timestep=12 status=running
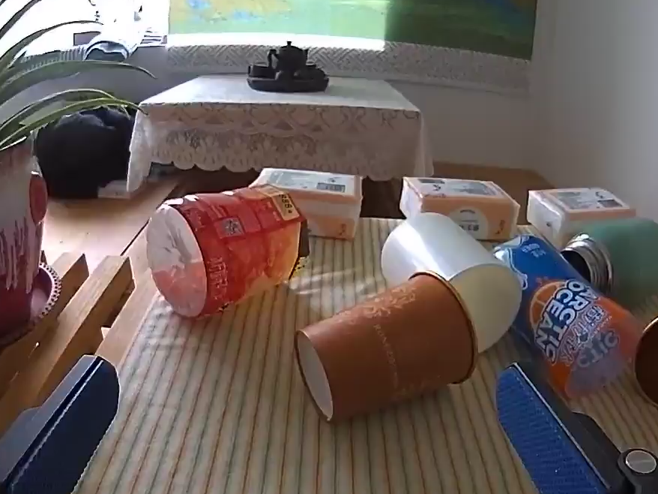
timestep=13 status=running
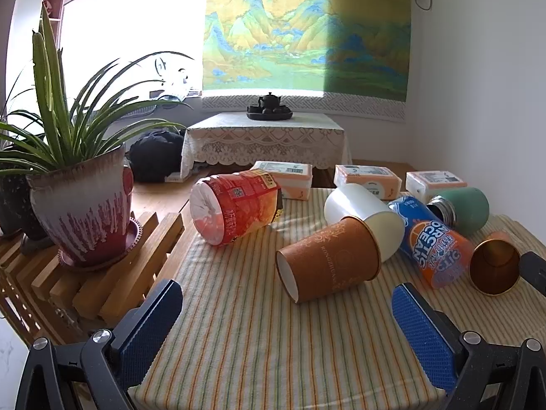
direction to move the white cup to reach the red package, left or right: left
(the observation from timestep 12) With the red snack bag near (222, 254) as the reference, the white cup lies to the right in the picture.
